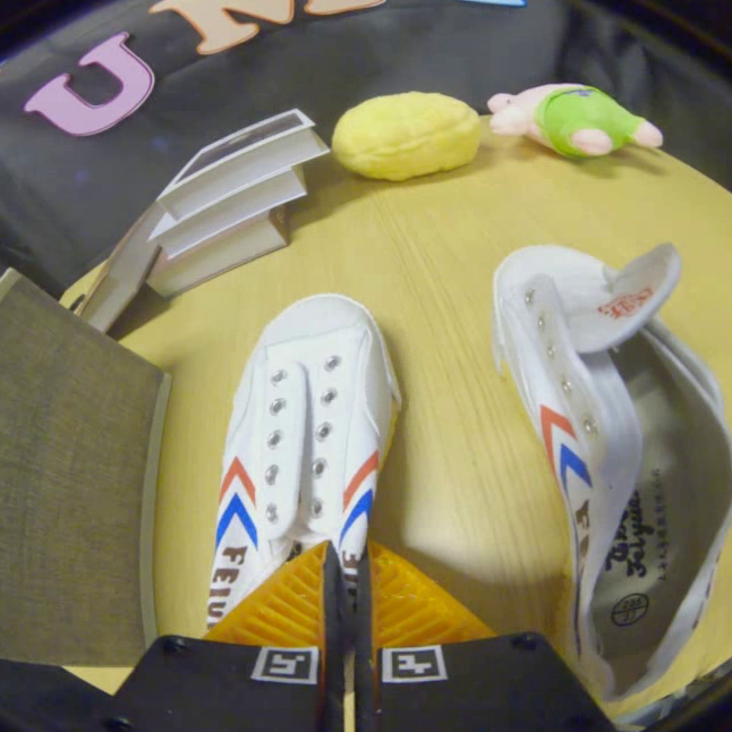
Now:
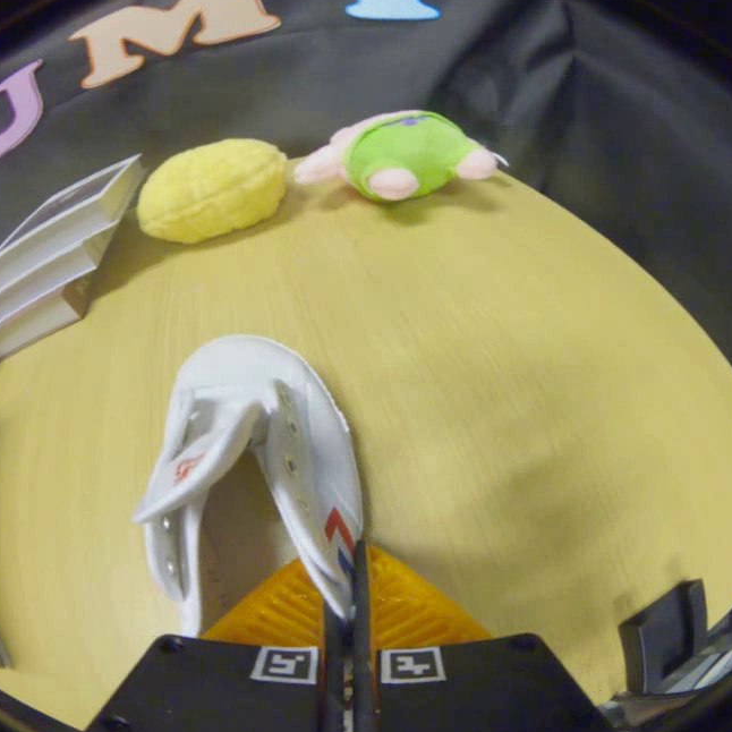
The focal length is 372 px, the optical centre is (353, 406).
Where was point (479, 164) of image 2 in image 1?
[651, 134]
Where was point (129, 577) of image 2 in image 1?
[444, 497]
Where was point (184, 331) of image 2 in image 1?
[440, 250]
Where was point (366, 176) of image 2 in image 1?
[566, 133]
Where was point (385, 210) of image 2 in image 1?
[575, 164]
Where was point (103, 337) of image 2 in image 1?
[330, 258]
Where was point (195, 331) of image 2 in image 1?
[454, 250]
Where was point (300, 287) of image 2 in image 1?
[544, 219]
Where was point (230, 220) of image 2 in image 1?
[444, 159]
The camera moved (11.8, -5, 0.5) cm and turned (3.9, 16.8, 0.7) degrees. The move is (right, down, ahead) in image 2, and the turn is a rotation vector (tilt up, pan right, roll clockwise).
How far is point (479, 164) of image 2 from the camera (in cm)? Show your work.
Same point in image 1: (651, 134)
Lens distortion: too large to triangulate
Depth ≈ 25.9 cm
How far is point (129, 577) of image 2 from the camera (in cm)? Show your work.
Same point in image 1: (444, 497)
Lens distortion: too large to triangulate
Depth ≈ 15.8 cm
